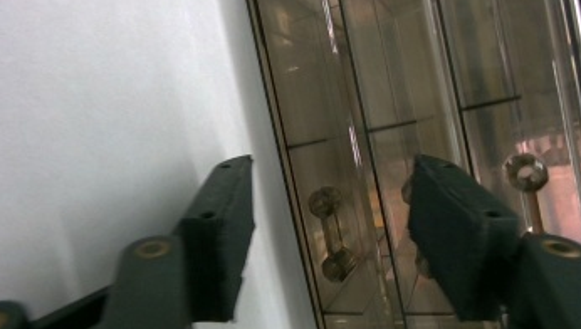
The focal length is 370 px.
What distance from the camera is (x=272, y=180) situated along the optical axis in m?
0.14

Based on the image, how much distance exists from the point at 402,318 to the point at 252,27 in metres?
0.13

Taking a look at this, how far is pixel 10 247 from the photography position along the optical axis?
0.217 feet

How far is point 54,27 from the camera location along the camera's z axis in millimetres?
79

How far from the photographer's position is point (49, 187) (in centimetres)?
7.3

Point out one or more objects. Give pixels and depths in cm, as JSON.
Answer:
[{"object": "small brass drawer handle", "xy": [328, 234], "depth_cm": 14.4}, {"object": "box", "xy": [382, 84], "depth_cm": 13.0}]

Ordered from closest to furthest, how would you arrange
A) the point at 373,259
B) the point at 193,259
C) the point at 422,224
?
the point at 193,259 < the point at 422,224 < the point at 373,259

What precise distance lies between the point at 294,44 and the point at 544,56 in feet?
0.28

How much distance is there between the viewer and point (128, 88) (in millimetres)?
93

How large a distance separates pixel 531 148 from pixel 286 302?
0.10 meters

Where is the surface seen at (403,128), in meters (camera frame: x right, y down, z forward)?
(0.041, -0.013, 0.129)

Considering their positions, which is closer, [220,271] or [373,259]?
[220,271]

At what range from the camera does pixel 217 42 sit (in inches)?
5.09

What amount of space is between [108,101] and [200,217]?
0.04 metres

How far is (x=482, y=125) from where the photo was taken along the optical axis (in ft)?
0.39

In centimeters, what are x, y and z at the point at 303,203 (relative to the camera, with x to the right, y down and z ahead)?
(0.5, 1.6, 15.0)

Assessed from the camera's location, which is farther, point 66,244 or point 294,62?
point 294,62

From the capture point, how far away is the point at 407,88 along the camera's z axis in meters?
0.13
